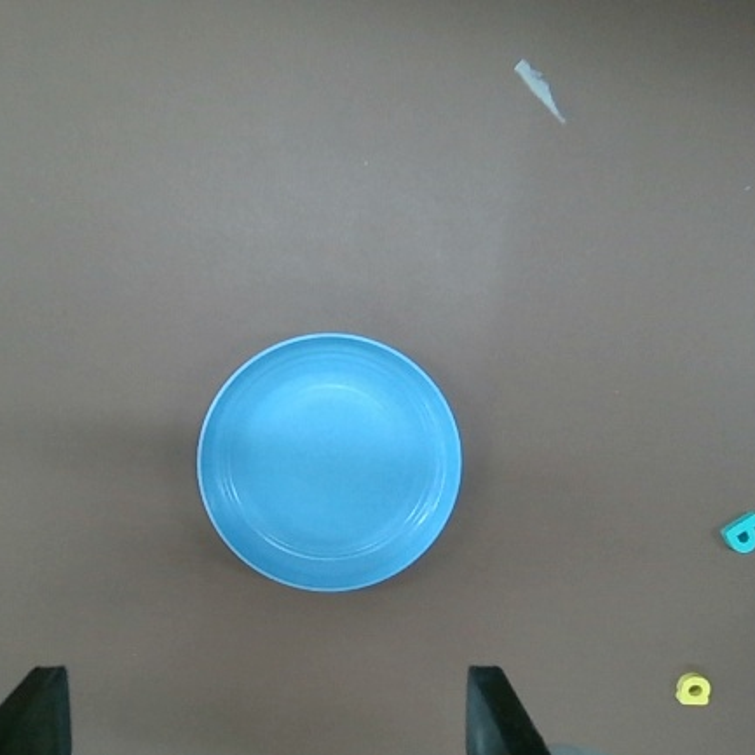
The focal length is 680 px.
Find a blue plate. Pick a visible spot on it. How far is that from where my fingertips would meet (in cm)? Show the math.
Where the fingertips would meet: pixel (269, 681), depth ≈ 16.4 cm
Blue plate: pixel (328, 443), depth ≈ 52.2 cm
Forward = object depth − fingertip depth = 52.2 − 16.4 = 35.8 cm
Right of the fingertips ≈ 2.3 cm
Down from the fingertips ≈ -4.9 cm
Total distance = √(forward² + right² + down²) = √(35.8² + 2.3² + (-4.9)²) = 36.2 cm
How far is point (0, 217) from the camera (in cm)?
50.1
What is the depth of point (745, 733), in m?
0.570
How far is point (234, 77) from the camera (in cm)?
48.6
